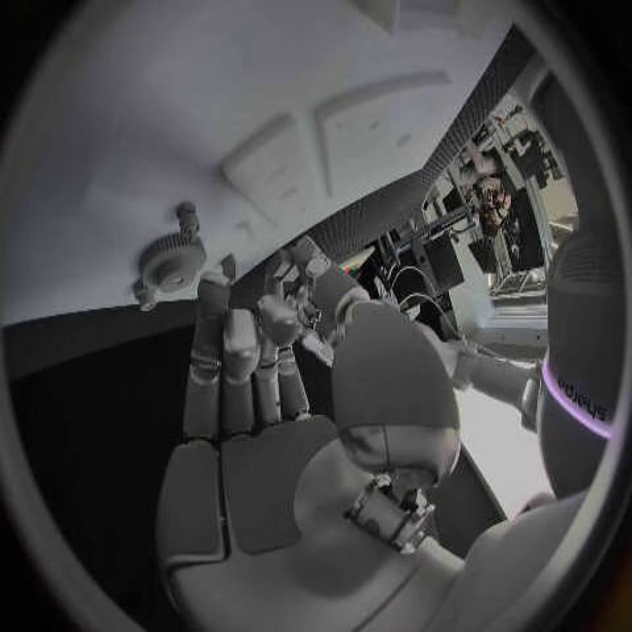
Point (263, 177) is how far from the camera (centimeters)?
10.4 centimeters.

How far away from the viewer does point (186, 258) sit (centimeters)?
12.0 centimeters.

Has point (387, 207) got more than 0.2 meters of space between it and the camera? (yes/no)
Yes.

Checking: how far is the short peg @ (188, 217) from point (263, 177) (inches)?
2.1 inches.

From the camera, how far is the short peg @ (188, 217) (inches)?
3.6 inches.

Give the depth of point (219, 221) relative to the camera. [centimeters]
12.9 centimeters.

